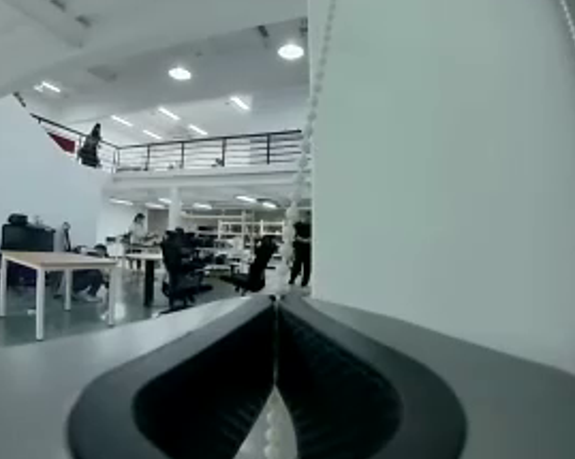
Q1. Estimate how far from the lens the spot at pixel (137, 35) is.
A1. 164.6 centimetres.

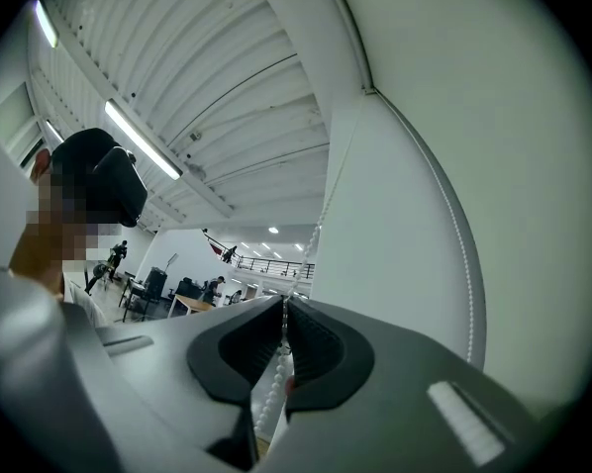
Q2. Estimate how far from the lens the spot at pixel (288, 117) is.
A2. 94.4 centimetres.

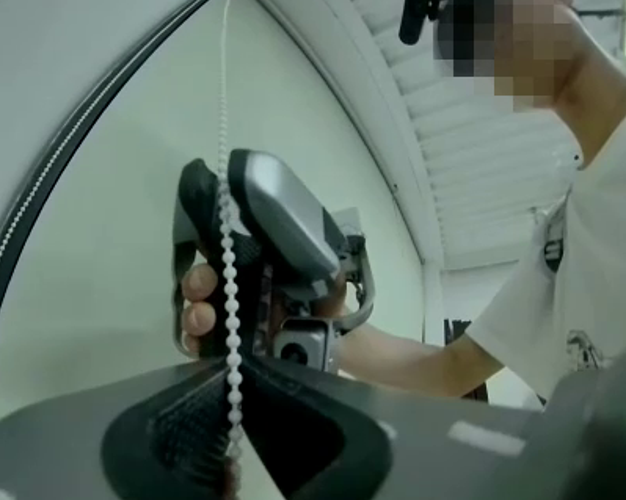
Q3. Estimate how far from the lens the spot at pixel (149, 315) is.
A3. 21.7 centimetres.

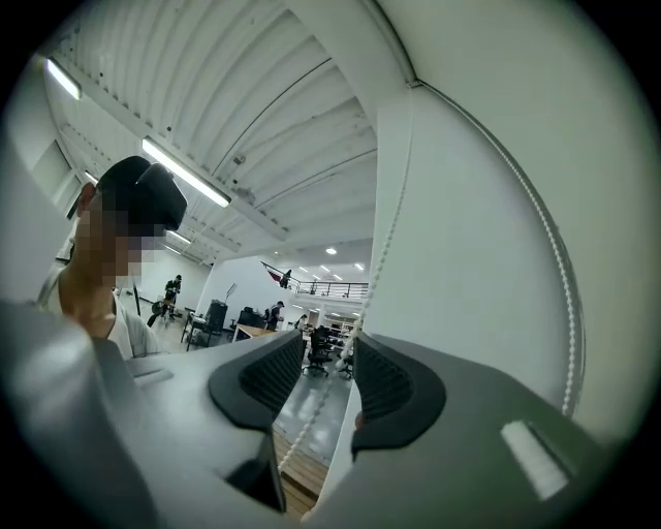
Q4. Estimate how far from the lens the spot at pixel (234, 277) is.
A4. 412.5 centimetres.

